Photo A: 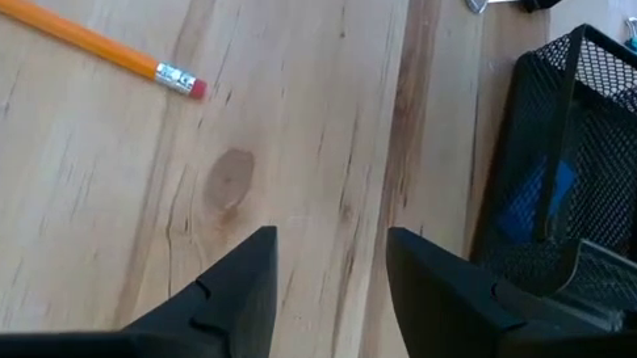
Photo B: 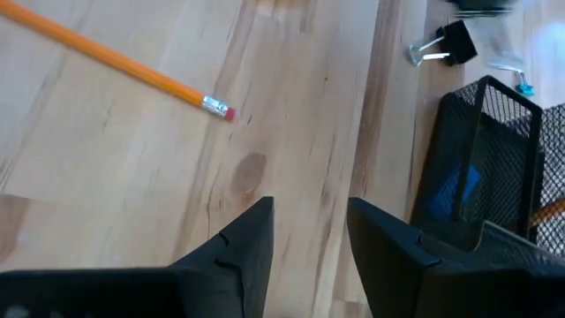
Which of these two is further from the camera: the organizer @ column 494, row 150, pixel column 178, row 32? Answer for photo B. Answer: The organizer @ column 494, row 150
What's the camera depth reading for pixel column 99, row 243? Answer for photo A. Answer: 14.5 cm
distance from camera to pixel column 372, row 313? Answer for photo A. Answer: 17.7 cm
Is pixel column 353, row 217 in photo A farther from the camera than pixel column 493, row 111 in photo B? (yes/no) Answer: No
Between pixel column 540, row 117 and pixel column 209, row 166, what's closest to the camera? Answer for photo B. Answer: Pixel column 209, row 166
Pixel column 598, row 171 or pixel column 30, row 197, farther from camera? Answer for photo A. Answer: Pixel column 598, row 171
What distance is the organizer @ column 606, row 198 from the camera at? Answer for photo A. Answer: 22.3 cm
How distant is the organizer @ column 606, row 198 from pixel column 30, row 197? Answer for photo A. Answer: 25.9 cm
